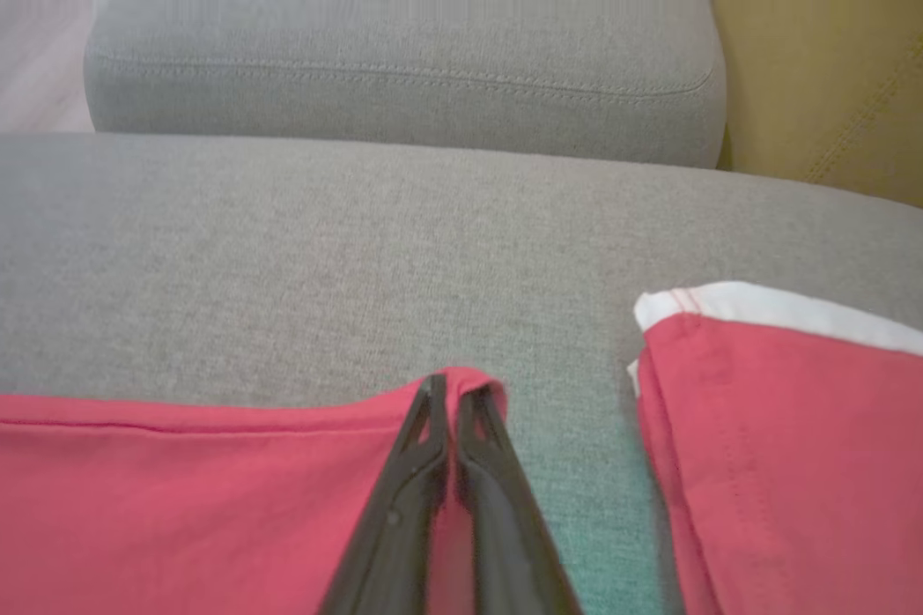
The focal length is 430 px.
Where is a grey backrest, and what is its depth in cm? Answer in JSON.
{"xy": [411, 78], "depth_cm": 30.7}
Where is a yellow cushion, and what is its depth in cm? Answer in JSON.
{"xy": [877, 89], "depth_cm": 26.0}
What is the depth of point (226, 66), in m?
0.318
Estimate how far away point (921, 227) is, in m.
0.211
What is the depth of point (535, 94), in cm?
30.3
